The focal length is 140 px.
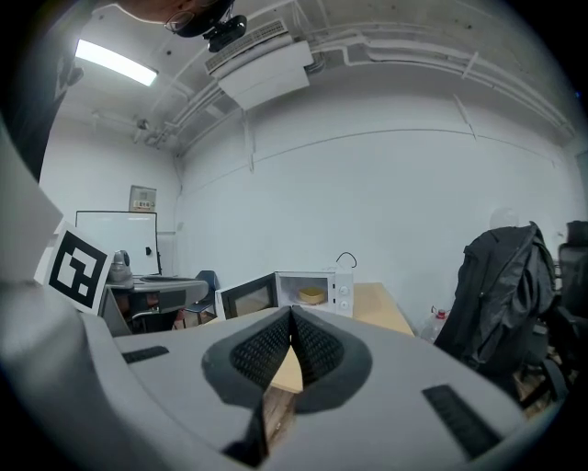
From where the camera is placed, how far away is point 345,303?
1.931 feet

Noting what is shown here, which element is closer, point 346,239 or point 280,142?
point 346,239

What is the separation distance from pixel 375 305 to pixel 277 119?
2.016 meters

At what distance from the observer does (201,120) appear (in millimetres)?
1517

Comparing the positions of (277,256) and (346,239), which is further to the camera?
(277,256)

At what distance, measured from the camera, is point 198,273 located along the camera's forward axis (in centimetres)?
169.0

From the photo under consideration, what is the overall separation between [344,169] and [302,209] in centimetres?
51.9

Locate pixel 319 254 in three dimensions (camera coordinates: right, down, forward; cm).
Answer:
(22.5, 15.9, 120.1)

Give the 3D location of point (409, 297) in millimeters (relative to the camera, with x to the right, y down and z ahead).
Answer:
(982, 521, 920)

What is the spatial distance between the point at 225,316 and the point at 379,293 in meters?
0.928

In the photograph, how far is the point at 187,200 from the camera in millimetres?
1940

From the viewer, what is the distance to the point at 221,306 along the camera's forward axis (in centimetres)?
45.8

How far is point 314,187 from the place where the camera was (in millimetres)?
1209

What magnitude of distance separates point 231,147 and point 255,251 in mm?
1433

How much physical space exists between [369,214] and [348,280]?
0.707 meters

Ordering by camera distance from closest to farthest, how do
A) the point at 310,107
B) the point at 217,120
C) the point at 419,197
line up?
1. the point at 419,197
2. the point at 310,107
3. the point at 217,120

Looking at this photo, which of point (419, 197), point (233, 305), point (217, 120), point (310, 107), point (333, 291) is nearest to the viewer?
point (233, 305)

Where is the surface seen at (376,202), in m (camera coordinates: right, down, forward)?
(0.678, -0.275, 1.025)

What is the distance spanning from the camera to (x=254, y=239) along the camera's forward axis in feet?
4.733

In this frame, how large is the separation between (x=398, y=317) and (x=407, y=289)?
61.6cm

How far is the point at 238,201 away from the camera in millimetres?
1523

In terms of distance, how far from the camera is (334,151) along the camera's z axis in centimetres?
113.4

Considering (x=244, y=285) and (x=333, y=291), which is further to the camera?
(x=333, y=291)
